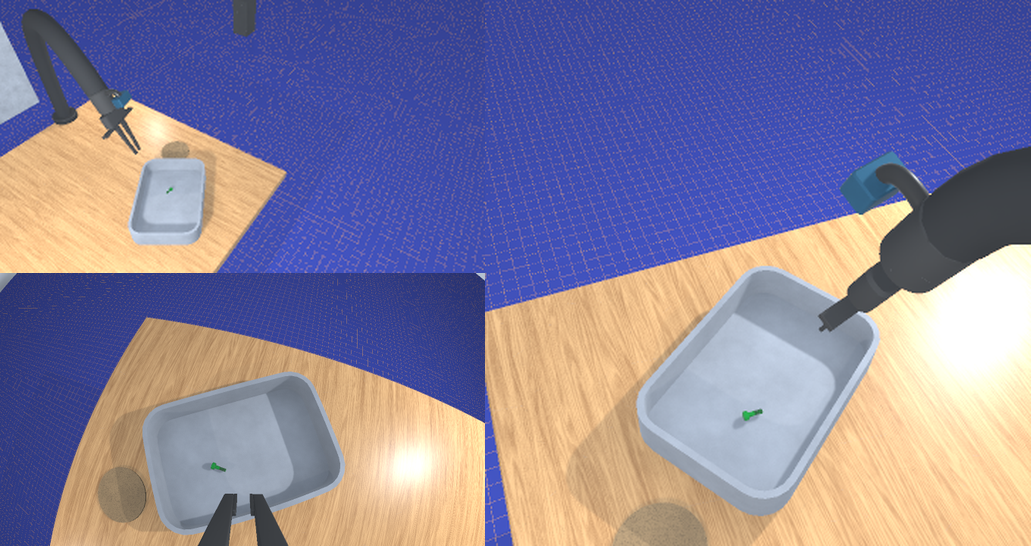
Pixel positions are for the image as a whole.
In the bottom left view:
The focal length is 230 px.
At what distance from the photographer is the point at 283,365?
43.2cm

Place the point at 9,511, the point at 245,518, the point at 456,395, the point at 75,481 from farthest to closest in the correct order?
the point at 456,395, the point at 9,511, the point at 75,481, the point at 245,518

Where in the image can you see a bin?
(244, 439)

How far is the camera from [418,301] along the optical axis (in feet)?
5.095

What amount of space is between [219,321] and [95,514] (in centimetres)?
127.5

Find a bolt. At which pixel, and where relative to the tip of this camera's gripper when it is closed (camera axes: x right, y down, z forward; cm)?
(217, 467), offset (-3.9, 3.1, 19.9)

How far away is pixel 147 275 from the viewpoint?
1.573 metres

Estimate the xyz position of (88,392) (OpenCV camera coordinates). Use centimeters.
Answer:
(-93.3, -10.3, 117.2)

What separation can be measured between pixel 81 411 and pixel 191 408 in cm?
115.1

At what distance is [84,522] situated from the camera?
12.37 inches

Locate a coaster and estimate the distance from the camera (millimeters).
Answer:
(122, 494), 335 millimeters

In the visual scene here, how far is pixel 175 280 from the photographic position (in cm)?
152.6

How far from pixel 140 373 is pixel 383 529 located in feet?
1.796

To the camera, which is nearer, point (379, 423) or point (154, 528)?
point (154, 528)

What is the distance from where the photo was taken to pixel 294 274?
1565mm

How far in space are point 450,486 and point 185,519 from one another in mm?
545

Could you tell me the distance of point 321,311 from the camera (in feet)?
4.620

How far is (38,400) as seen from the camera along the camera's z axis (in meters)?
1.154

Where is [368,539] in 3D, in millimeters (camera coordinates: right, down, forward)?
(216, 224, 311)

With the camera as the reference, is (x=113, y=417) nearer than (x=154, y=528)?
No
